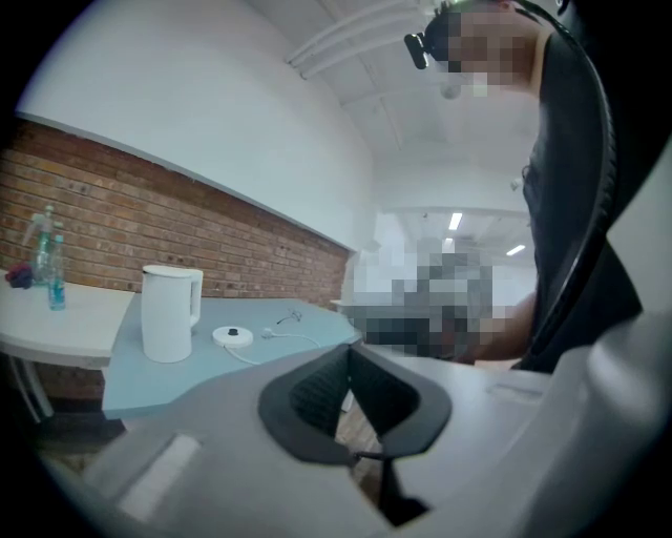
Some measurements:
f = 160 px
In this image, the depth of the spot at (x=300, y=251) is roughly 146 centimetres.
The estimated distance from the spot at (x=330, y=211) to the spot at (x=364, y=145) is 148 centimetres.
Comparing the spot at (x=480, y=238) with the spot at (x=355, y=240), the object at greater depth is the spot at (x=480, y=238).
Of the spot at (x=263, y=240) and the spot at (x=364, y=145), the one sitting further away is the spot at (x=364, y=145).
